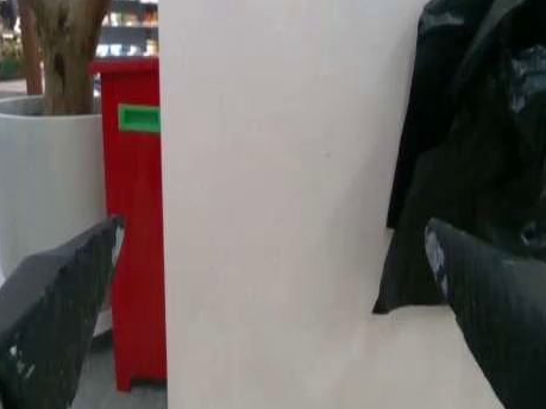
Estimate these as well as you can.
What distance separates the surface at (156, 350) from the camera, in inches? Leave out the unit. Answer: 34.1
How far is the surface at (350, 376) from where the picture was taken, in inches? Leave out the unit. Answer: 27.9
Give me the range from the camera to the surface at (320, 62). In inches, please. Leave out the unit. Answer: 23.7
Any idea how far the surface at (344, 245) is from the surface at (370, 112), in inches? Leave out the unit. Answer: 6.6
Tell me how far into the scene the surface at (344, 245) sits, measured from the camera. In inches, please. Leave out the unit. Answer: 25.9
